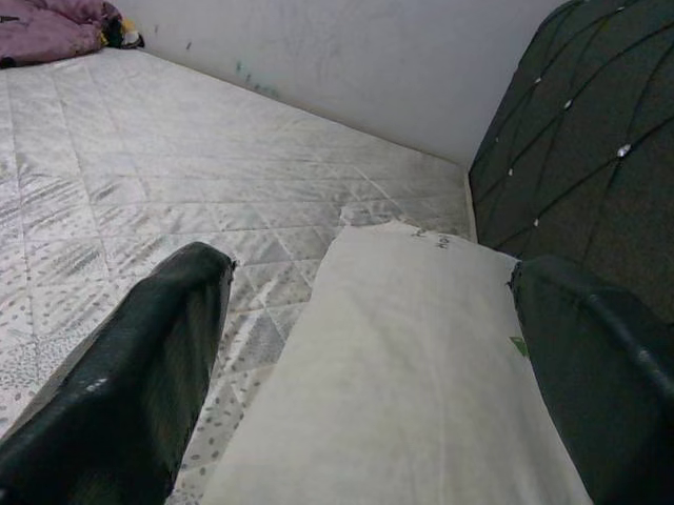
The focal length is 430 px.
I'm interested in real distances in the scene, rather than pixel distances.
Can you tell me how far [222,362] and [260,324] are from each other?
0.288 feet

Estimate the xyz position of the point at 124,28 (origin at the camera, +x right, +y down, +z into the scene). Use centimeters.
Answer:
(-70.3, -72.7, 143.2)

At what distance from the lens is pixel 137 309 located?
6.8cm

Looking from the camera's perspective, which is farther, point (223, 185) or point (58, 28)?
point (58, 28)

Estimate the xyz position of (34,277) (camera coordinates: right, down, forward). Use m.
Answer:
(-0.410, 0.041, 0.585)

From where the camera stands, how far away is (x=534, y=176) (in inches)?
31.91

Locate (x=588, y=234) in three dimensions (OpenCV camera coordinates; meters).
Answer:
(0.328, -0.017, 0.559)

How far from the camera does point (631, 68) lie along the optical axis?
0.613 metres

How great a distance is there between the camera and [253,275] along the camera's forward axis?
2.336 ft

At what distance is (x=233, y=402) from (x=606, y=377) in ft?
1.670

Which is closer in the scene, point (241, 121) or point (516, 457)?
point (516, 457)

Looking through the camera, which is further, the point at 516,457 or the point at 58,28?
the point at 58,28

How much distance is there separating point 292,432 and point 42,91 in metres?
1.094

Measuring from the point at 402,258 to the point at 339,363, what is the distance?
217mm

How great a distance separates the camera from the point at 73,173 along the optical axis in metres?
0.802

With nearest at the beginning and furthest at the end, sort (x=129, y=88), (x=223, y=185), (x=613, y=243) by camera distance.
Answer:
(x=613, y=243)
(x=223, y=185)
(x=129, y=88)

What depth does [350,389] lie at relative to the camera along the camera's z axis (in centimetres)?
40.2

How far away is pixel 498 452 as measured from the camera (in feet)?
1.175

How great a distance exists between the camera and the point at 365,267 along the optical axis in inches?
23.51

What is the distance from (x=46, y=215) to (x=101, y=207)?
80 mm

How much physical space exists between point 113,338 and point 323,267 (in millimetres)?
652

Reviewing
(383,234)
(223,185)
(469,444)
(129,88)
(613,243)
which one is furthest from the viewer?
(129,88)

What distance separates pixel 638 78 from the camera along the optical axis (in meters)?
0.584
